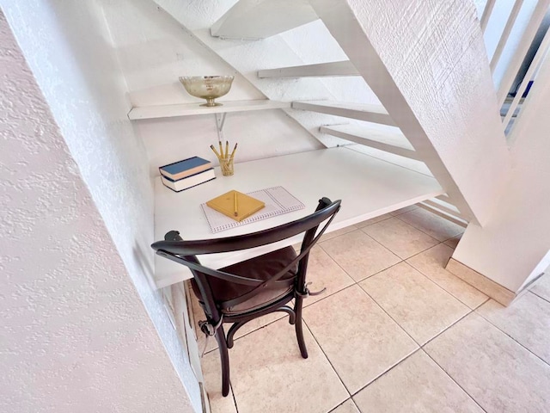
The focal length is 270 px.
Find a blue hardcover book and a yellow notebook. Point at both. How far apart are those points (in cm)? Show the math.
Blue hardcover book: pixel (185, 168), depth ~ 111.3 cm
Yellow notebook: pixel (235, 205), depth ~ 92.8 cm
Difference in the image plane ~ 28.1 cm
Depth difference = 111.3 - 92.8 = 18.5 cm
Distance = sqrt(difference in the image plane**2 + depth difference**2) = sqrt(28.1**2 + 18.5**2) = 33.6 cm
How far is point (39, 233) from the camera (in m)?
0.45
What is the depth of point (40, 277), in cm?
47.8
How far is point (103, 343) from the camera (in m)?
0.56
